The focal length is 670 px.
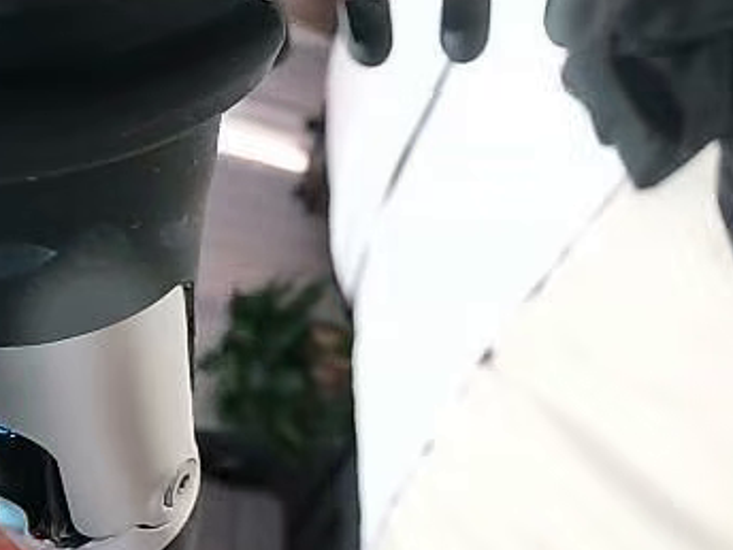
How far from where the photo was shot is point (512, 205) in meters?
0.59

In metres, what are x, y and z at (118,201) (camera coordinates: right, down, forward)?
(-0.022, -0.007, 0.061)

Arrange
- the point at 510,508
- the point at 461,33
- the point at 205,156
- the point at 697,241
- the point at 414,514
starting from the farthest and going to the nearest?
the point at 414,514, the point at 510,508, the point at 697,241, the point at 461,33, the point at 205,156

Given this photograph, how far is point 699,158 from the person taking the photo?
417 millimetres

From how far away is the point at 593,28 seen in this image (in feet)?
0.55

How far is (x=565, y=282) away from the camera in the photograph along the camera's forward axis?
1.669 feet

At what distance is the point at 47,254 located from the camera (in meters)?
0.06

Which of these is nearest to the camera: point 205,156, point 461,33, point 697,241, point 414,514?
point 205,156

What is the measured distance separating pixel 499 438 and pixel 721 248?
234mm

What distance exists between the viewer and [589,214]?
1.637 ft

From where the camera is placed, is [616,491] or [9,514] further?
[616,491]

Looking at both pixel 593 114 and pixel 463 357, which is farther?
pixel 463 357

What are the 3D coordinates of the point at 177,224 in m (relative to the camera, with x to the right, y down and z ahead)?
(-0.019, -0.005, 0.069)

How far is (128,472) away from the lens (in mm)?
82

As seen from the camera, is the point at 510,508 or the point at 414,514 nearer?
the point at 510,508

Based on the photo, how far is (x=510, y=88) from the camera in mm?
630

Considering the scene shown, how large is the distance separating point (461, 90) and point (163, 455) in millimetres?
692

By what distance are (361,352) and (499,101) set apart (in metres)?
0.38

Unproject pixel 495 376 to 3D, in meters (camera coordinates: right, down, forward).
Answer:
(0.108, 0.083, 0.571)

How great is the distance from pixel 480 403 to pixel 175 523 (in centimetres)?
51.3

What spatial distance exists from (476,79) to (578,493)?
421mm

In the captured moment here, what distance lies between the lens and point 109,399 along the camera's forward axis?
0.244 feet
